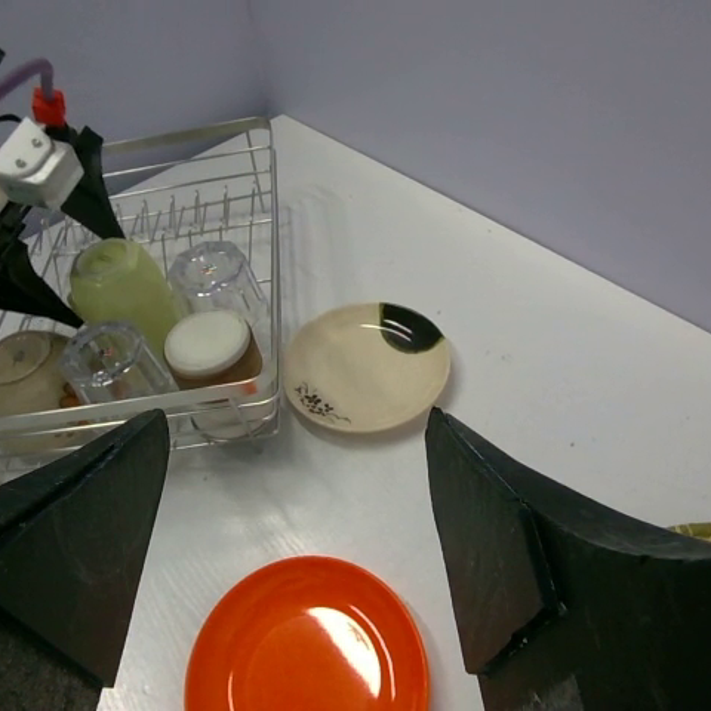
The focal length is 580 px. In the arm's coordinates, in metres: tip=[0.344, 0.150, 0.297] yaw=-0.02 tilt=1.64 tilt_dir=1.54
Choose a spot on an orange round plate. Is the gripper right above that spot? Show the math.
Orange round plate: at (311, 633)
Where the gripper would land: (377, 706)
Gap right in the picture: about -0.041 m
Gap up in the picture: about 0.043 m
Picture right, in the arm's axes = (cos(yaw), sin(yaw)) = (cos(-0.02), sin(-0.02)) = (1.000, -0.020)
Picture up, in the arm's axes = (-sin(yaw), cos(yaw)) = (0.020, 1.000)
Move = gap right * picture right + gap up * picture up = -0.041 * (1.000, -0.020) + 0.043 * (0.020, 1.000) = (-0.040, 0.044) m
Goal = tip + move = (0.344, 0.150) + (-0.040, 0.044) = (0.304, 0.194) m
Distance to move = sqrt((-0.040)^2 + 0.044^2) = 0.059 m
Lined up (within 0.02 m)? 0.059 >= 0.02, so no
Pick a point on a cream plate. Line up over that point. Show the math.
Cream plate: at (368, 366)
Where the gripper would land: (377, 706)
Gap right in the picture: about 0.010 m
Gap up in the picture: about 0.272 m
Picture right, in the arm's axes = (cos(yaw), sin(yaw)) = (cos(-0.02), sin(-0.02)) = (1.000, -0.020)
Picture up, in the arm's axes = (-sin(yaw), cos(yaw)) = (0.020, 1.000)
Move = gap right * picture right + gap up * picture up = 0.010 * (1.000, -0.020) + 0.272 * (0.020, 1.000) = (0.015, 0.272) m
Goal = tip + move = (0.344, 0.150) + (0.015, 0.272) = (0.359, 0.422) m
Distance to move = sqrt(0.015^2 + 0.272^2) = 0.272 m
Lined up already (within 0.02 m)? 0.272 >= 0.02, so no
